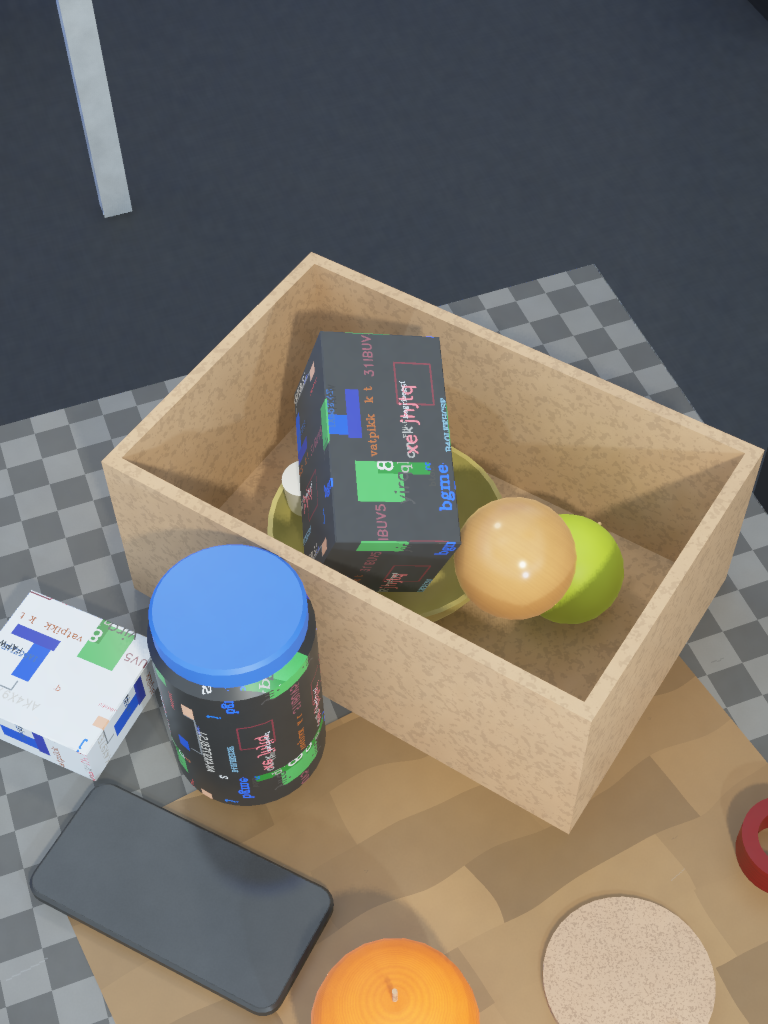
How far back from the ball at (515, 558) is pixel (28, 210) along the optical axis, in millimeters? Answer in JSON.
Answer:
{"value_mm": 1322}
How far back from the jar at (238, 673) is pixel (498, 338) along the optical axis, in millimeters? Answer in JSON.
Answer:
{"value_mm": 156}
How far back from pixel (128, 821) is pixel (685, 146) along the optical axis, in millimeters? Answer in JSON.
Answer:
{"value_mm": 1372}
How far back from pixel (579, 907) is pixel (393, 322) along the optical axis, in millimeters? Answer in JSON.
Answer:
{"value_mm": 127}
